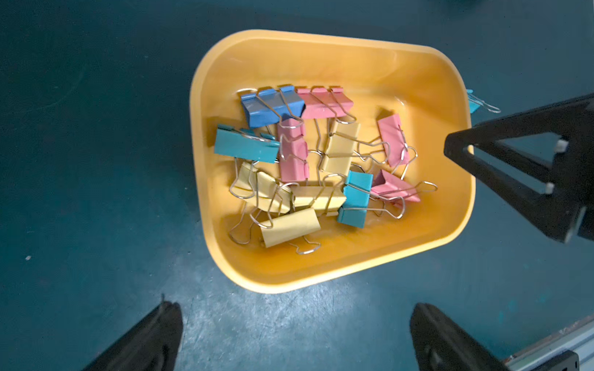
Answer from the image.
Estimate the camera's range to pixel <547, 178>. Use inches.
about 5.6 in
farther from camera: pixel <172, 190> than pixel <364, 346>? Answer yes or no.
no
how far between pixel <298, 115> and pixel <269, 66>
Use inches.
about 1.8 in
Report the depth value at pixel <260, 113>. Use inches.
about 8.0 in
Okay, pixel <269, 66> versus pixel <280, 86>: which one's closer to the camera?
pixel <269, 66>
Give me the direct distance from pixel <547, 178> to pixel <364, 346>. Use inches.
about 8.5 in
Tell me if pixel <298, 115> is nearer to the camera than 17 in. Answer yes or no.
yes
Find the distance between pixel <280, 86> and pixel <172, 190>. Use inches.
about 4.9 in
